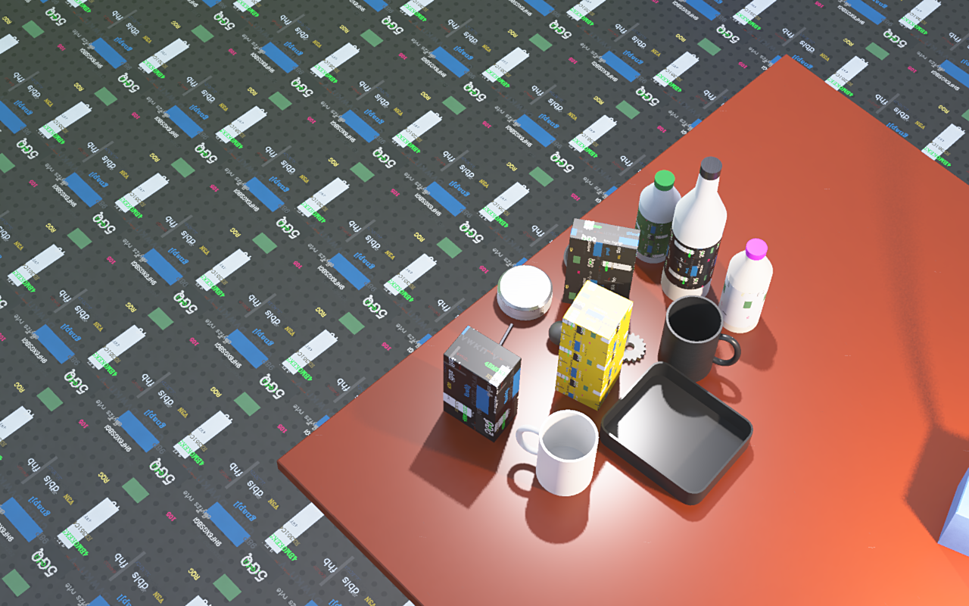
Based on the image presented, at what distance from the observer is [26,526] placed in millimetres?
3114

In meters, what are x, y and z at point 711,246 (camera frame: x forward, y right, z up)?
(2.418, 0.335, 0.083)

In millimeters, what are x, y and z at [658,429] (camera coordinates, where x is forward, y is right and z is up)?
(2415, 256, -186)

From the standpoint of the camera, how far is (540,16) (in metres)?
3.857

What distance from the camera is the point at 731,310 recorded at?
8.110ft

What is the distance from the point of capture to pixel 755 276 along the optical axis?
7.870 feet

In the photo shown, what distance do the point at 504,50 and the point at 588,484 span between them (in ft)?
5.467

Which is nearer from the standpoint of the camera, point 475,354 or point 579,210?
point 475,354

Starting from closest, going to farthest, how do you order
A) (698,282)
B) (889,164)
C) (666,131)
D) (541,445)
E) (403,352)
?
1. (541,445)
2. (698,282)
3. (889,164)
4. (403,352)
5. (666,131)

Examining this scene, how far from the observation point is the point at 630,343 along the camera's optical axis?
2.492 m

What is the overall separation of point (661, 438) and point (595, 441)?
149mm

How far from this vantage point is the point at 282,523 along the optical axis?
3.128 meters

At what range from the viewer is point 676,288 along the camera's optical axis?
8.248ft

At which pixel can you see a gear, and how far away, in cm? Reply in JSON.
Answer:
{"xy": [637, 350], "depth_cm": 248.2}

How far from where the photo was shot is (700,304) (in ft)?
7.955

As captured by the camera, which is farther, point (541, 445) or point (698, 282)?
point (698, 282)

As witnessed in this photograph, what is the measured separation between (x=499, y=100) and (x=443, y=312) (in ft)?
1.923

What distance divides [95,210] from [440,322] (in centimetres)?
79.7
